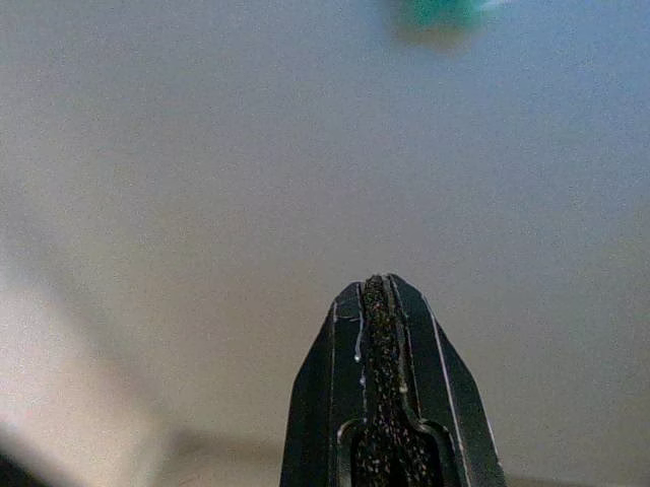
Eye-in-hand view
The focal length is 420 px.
camera to the surface at (423, 51) distance pls
0.323 m

Hey, which is nearer the camera, the surface at (230, 470) or the surface at (463, 373)?
The surface at (463, 373)

Report the depth value at the surface at (352, 471).
0.062 m

